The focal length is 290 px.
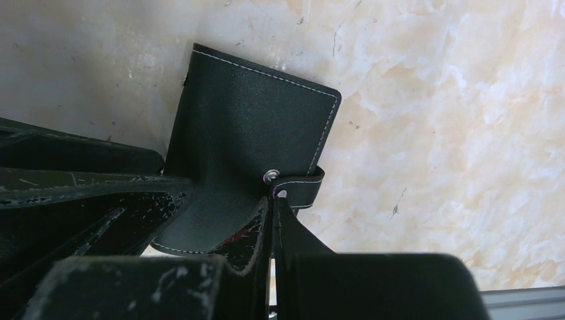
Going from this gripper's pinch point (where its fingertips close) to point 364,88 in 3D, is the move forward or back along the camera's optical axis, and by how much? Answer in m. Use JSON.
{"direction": "forward", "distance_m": 0.019}

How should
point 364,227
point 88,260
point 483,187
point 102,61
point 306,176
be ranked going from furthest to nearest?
1. point 483,187
2. point 364,227
3. point 306,176
4. point 102,61
5. point 88,260

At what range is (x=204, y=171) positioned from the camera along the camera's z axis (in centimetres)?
14.7

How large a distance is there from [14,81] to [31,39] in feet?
0.06

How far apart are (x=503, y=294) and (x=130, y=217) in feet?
1.22

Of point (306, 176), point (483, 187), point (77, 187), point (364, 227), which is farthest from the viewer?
point (483, 187)

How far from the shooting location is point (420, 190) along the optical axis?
21.1cm

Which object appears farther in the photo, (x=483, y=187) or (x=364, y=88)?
(x=483, y=187)

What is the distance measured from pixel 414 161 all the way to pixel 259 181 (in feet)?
0.37

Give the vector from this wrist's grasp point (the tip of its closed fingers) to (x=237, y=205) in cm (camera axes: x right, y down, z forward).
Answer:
(-2.1, 0.3, 0.9)

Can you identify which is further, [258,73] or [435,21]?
[435,21]

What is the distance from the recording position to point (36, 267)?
85 millimetres

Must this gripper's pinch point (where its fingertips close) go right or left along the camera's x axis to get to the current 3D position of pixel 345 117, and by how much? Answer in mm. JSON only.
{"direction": "right", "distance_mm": 41}

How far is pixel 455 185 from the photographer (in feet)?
0.72

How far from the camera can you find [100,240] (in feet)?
0.33

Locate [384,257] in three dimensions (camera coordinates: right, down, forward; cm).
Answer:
(1.2, 1.1, 3.4)

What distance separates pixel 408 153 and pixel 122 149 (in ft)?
0.56

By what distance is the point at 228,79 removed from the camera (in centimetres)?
13.5

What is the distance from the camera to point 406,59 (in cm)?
16.9

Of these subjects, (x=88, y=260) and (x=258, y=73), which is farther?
(x=258, y=73)

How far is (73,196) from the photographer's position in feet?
0.27

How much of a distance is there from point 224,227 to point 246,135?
0.178ft

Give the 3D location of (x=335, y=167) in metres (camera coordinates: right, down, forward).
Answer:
(0.033, 0.003, 0.182)

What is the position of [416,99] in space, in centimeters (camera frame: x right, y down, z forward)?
(8.5, -4.0, 18.1)

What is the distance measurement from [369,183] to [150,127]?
0.454 ft

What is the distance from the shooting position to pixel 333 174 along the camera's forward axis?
0.605 ft

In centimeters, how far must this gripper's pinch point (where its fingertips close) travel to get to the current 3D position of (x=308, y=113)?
4.8
